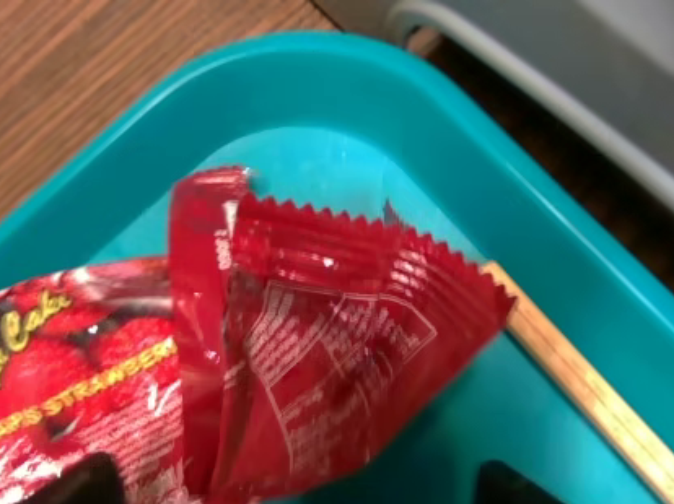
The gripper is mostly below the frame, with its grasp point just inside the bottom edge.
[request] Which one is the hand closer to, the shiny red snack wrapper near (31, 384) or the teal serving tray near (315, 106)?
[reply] the shiny red snack wrapper
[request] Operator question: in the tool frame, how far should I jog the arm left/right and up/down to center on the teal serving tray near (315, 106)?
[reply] right: 0.4 cm / up: 5.8 cm
